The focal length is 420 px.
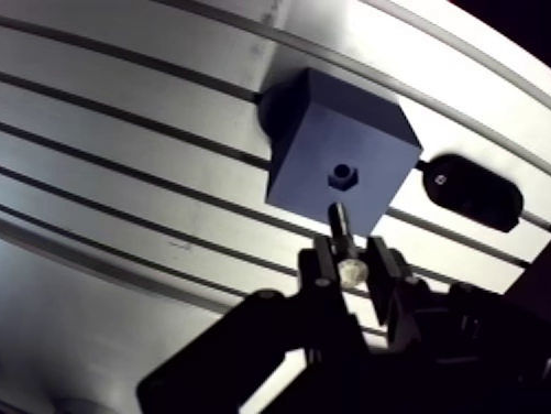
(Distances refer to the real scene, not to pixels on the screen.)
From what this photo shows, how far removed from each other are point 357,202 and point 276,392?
0.356 m

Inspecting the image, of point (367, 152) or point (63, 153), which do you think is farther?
point (63, 153)

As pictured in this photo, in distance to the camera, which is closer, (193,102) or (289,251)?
(193,102)

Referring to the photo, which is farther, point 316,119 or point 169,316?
point 169,316

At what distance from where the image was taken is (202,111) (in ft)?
1.016

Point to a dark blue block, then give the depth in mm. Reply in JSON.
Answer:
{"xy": [329, 132], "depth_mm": 238}

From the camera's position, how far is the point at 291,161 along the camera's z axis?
250mm

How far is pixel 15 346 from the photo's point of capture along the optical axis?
0.509 m

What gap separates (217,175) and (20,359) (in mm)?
468

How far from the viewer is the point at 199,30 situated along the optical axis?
0.273 metres

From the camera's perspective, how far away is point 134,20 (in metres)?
0.268

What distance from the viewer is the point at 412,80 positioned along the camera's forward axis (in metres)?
0.283

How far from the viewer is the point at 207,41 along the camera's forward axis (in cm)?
27.7

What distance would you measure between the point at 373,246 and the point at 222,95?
0.184 m

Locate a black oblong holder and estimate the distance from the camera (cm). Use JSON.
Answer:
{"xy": [474, 189], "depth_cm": 30.2}

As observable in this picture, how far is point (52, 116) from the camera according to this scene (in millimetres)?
315

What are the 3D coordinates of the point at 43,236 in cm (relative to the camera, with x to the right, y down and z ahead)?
(-24.4, 3.0, 39.6)

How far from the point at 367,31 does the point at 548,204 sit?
23.5cm

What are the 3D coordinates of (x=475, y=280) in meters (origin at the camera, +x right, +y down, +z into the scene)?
(0.206, 0.075, 0.396)
